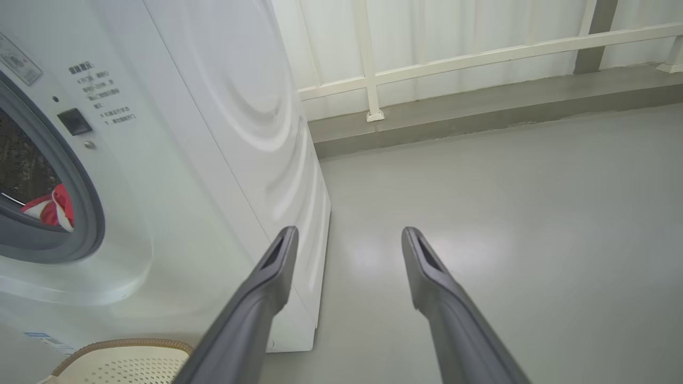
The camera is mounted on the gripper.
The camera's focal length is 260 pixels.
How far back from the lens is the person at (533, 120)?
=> The camera can't see the person from here.
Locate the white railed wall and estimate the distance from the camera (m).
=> (453, 64), 0.937 metres
